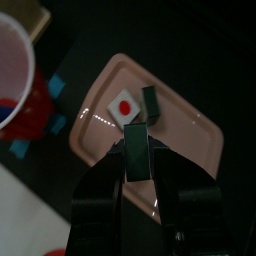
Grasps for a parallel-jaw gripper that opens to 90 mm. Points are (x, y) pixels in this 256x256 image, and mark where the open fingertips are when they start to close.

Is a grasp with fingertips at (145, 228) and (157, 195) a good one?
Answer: Yes

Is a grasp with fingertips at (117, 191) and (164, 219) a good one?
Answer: Yes

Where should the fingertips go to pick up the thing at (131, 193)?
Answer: [[118, 186], [165, 221]]

